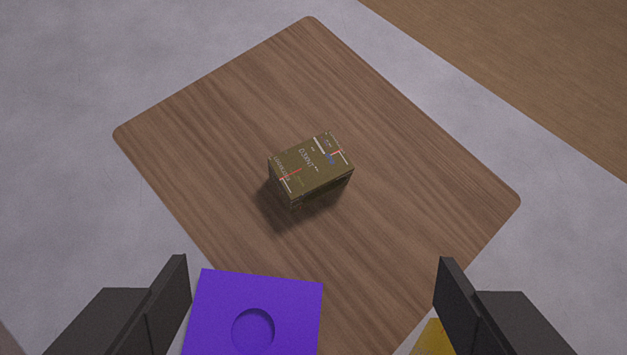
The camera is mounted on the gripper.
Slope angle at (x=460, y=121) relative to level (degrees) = 0
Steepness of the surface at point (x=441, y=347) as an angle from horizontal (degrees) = 90
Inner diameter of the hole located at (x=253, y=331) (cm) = 3.5
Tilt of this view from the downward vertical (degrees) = 24
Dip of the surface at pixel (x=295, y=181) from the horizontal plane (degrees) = 0
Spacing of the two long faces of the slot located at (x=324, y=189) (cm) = 2.1
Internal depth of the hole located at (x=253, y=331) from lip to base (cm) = 0.7
